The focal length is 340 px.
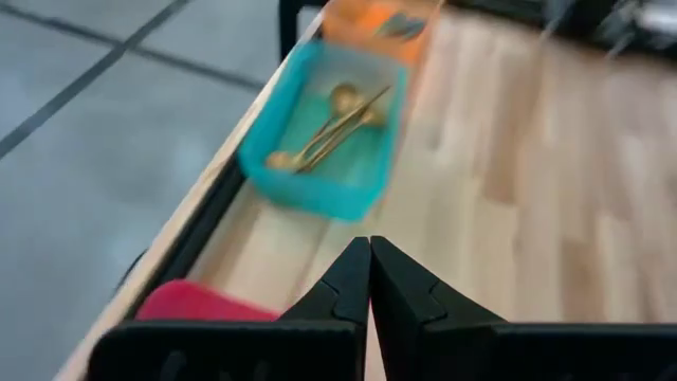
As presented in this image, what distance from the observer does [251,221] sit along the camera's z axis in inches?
12.79

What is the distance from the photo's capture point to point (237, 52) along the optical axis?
183.0cm

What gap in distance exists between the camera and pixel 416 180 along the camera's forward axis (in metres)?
0.369

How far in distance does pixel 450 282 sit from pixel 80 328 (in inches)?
46.14

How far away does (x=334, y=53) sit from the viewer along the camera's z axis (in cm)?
39.3

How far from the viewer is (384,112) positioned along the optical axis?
39.7cm

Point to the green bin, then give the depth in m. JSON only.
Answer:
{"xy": [316, 133], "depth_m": 0.380}

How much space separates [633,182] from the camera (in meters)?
0.395

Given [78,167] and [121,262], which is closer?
[121,262]

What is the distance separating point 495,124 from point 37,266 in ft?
4.611

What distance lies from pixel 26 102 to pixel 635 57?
212.2 cm

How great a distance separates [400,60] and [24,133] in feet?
5.655

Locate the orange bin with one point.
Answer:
(382, 25)

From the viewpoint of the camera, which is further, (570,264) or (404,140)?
(404,140)

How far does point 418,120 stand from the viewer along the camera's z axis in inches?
16.60

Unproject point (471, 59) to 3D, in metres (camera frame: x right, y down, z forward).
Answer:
(0.192, -0.197, 0.502)

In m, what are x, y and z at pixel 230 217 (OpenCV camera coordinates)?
(-0.105, 0.023, 0.325)

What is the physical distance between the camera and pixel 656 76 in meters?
0.518

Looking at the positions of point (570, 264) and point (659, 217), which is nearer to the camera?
point (570, 264)
